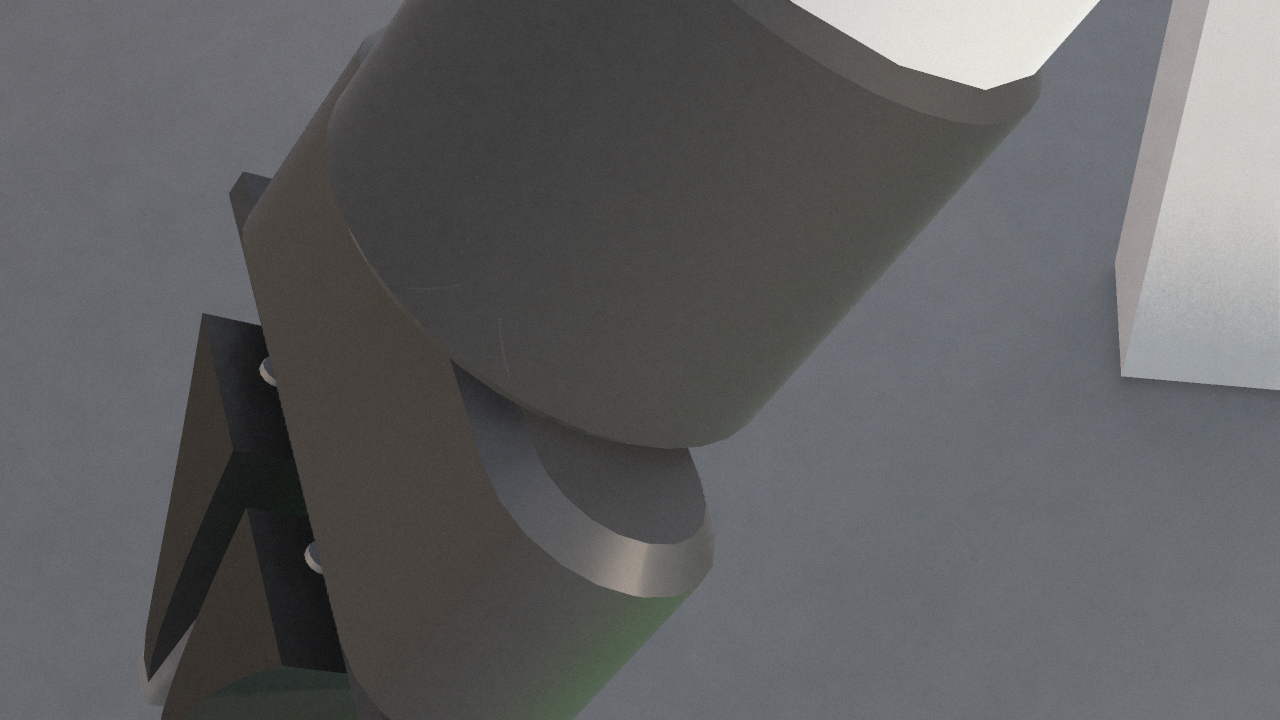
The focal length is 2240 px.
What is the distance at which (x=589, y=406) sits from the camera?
0.269 metres

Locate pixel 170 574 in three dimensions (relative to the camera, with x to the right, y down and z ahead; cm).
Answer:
(-7.1, 3.2, 33.9)

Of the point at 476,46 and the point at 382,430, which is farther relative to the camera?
the point at 382,430

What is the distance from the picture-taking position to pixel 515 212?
25.6 centimetres

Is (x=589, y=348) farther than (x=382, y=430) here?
No

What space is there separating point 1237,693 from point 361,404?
1.632 meters

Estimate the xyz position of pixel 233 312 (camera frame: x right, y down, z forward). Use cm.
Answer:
(-38.4, -4.5, 211.7)

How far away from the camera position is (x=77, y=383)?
2.049 m

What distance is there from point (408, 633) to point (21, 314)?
1.917 meters

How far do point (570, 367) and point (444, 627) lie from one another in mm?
37

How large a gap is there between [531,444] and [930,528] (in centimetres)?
169.6

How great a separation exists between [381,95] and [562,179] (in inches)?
1.23

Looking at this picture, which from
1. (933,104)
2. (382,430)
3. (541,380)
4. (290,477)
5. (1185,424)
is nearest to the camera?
(933,104)

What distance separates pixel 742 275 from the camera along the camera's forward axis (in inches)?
10.14

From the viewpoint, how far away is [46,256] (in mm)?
2169

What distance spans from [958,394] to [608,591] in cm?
181.1

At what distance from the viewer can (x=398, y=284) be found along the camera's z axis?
267 millimetres

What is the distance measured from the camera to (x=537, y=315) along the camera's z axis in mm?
261

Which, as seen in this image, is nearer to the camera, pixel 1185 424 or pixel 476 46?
pixel 476 46

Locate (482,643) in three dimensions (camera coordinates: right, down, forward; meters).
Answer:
(-0.019, 0.035, 0.273)

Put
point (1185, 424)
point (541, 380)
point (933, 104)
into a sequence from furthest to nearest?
point (1185, 424)
point (541, 380)
point (933, 104)

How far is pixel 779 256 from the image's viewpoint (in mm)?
257

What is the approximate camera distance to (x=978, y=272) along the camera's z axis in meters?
2.171
